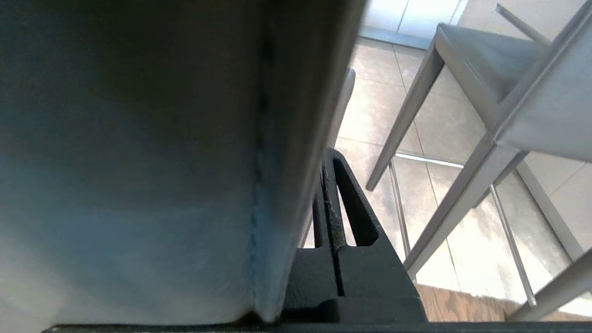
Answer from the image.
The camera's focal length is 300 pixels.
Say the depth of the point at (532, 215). 1.125 metres.
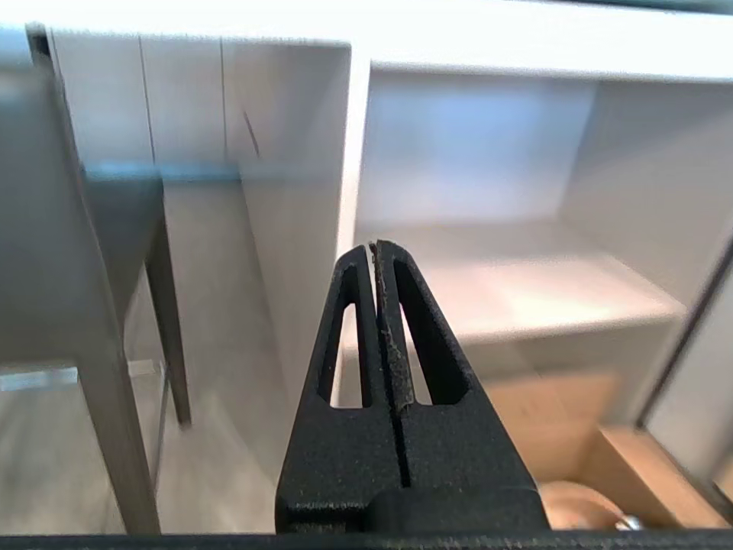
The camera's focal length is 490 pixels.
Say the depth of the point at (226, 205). 2.060 metres.
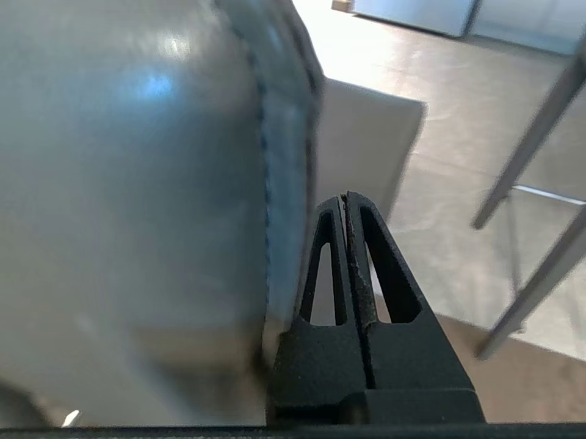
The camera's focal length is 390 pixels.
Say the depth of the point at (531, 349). 0.882 metres.
